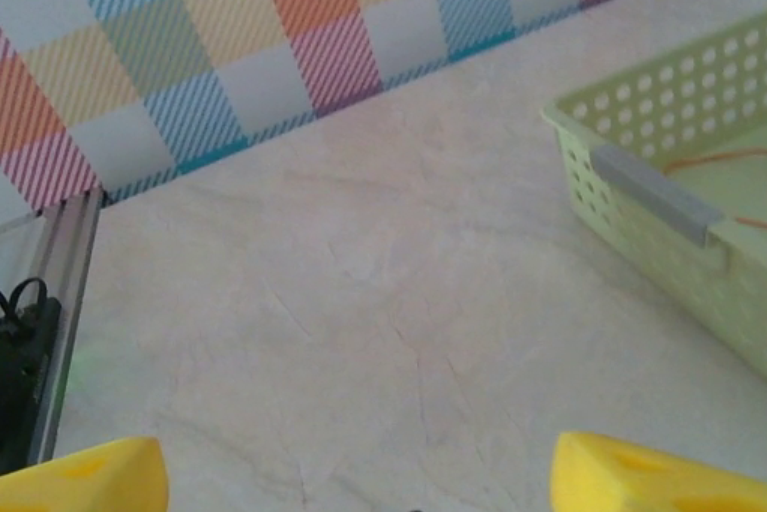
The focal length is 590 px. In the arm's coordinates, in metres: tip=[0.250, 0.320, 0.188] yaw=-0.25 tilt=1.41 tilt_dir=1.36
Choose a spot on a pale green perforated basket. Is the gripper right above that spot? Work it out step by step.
Pale green perforated basket: pixel (755, 80)
Going straight down, the gripper lands: below the image
Error right in the image ≈ 0.238 m
Error up in the image ≈ 0.310 m
Image right, in the arm's axes = (cos(yaw), sin(yaw)) = (cos(-0.25), sin(-0.25)) = (0.969, -0.247)
Image up, in the arm's axes = (-sin(yaw), cos(yaw)) = (0.247, 0.969)
Move = error right · image right + error up · image up = 0.238 · (0.969, -0.247) + 0.310 · (0.247, 0.969) = (0.307, 0.242) m
Target = tip + move = (0.250, 0.320) + (0.307, 0.242) = (0.557, 0.562) m
Length of the move = √(0.307² + 0.242²) = 0.391 m
Lined up (within 0.02 m)? 0.391 ≥ 0.02, so no
